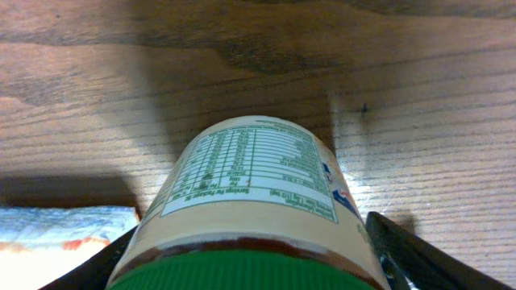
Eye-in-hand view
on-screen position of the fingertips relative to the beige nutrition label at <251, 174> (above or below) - Below.
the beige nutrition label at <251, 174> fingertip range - 4.0 cm.
